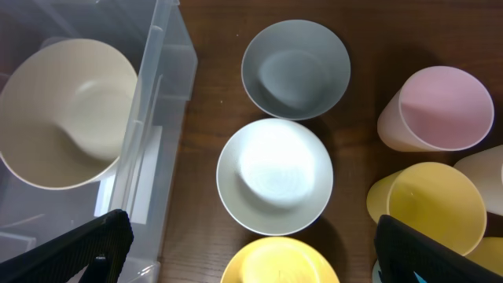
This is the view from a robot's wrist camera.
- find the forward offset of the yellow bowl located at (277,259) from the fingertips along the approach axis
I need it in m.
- Roughly 0.134 m
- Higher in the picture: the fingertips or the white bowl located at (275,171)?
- The white bowl located at (275,171)
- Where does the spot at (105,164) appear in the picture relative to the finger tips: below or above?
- Above
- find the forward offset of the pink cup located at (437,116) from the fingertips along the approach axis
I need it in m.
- Roughly 0.189 m
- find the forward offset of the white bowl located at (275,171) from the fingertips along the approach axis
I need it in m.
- Roughly 0.190 m
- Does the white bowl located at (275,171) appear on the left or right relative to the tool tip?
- Right
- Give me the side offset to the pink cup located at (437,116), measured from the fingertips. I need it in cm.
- Right: 20.2 cm
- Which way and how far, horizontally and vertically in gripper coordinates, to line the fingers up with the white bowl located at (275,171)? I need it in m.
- Right: 0.030 m and down: 0.089 m
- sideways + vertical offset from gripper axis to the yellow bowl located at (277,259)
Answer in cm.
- Right: 3.1 cm and down: 17.0 cm
